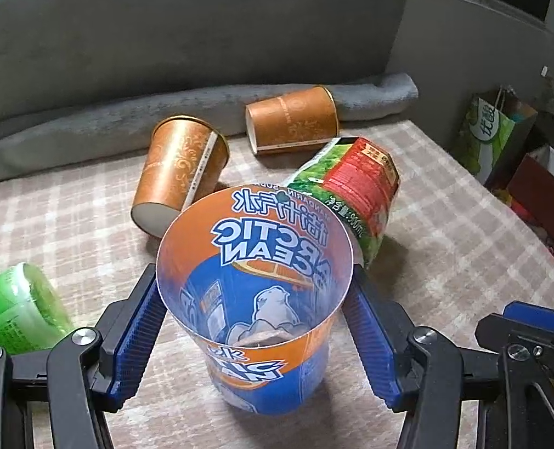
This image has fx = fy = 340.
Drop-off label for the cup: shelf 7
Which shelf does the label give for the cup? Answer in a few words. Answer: Shelf 7
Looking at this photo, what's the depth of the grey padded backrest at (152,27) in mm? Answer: 281 mm.
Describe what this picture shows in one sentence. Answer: A black and blue gripper is around an orange-and-blue cup, with other colourful containers lying on a checked cloth behind it.
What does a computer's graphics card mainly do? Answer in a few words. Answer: Renders images for display
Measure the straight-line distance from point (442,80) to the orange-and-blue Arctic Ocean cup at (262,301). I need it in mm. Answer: 567 mm.
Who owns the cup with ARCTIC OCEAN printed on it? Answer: The photo can't show that.
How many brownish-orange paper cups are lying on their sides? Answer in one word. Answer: Two
